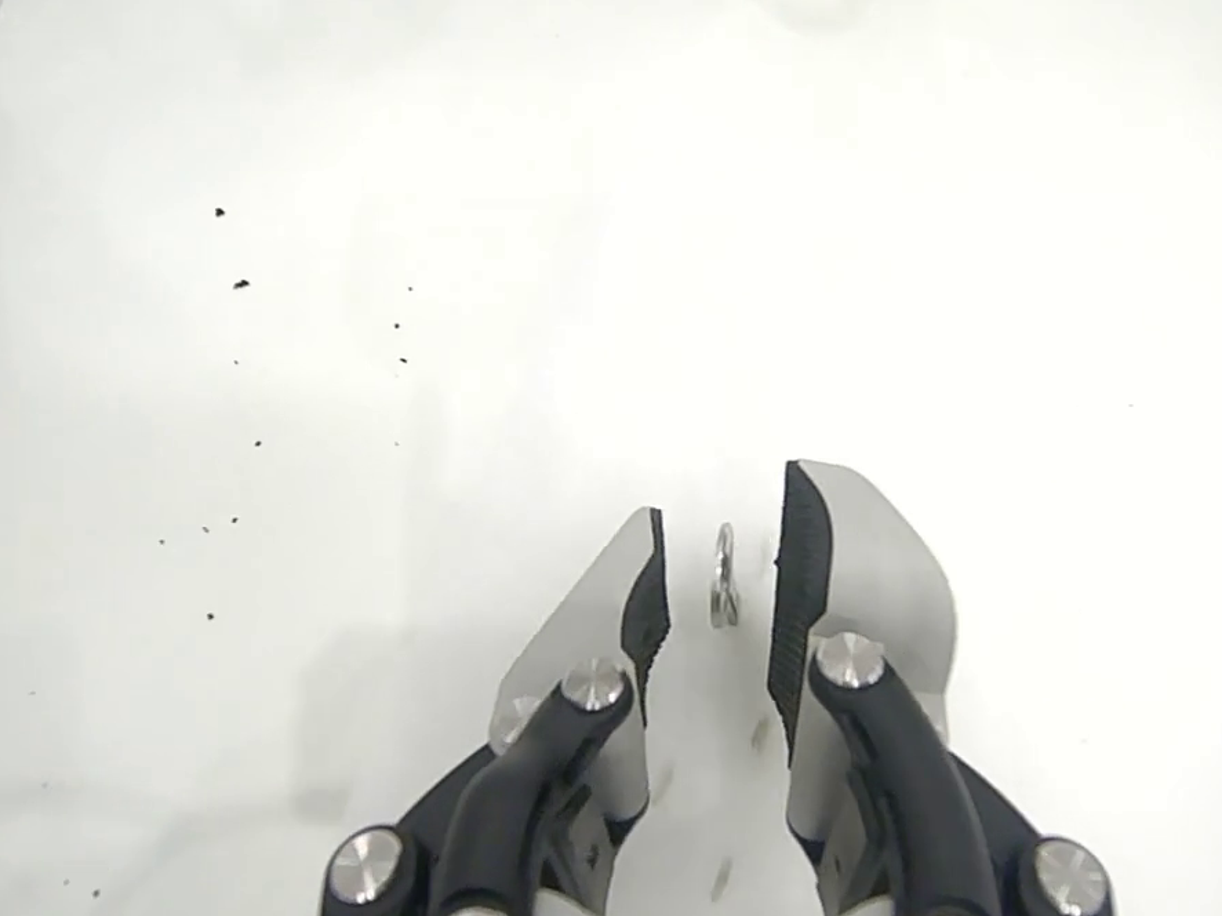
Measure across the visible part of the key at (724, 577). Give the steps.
Actual span ≈ 2.3 cm
Edges: (724, 523), (724, 626)
Apparent span = 626 − 523 = 103 px
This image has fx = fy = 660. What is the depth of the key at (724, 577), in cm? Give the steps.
Distance from the camera = focal length × actual span ÷ apparent span = 660 × 2.3 ÷ 103 = 14.7 cm
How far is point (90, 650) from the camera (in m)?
0.135
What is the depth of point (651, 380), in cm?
15.5
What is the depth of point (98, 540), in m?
0.140
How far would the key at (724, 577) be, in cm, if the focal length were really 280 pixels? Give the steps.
Distance from the camera = focal length × actual span ÷ apparent span = 280 × 2.3 ÷ 103 = 6.3 cm
